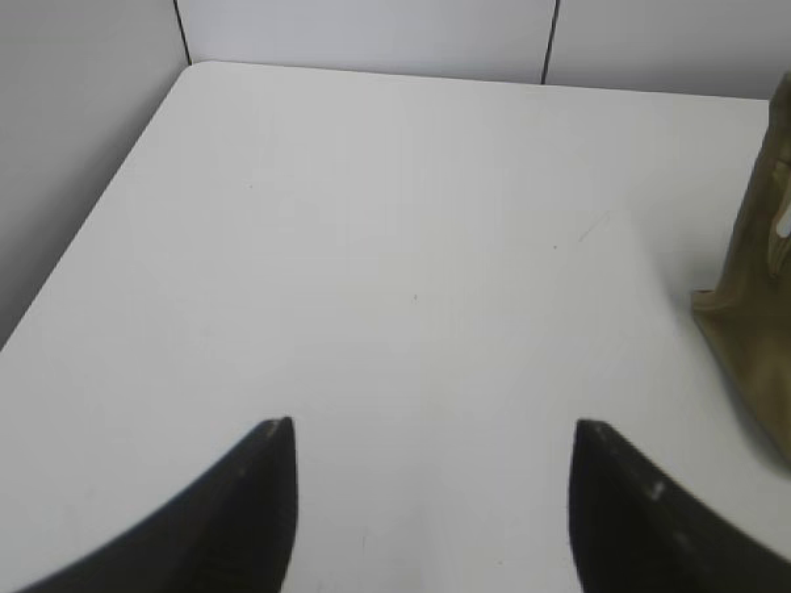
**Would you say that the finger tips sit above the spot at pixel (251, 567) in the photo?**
yes

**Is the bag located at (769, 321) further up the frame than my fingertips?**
yes

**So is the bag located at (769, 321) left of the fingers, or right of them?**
right

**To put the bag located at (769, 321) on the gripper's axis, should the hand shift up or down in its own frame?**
down

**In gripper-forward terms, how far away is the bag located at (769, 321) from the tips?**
28.1 cm

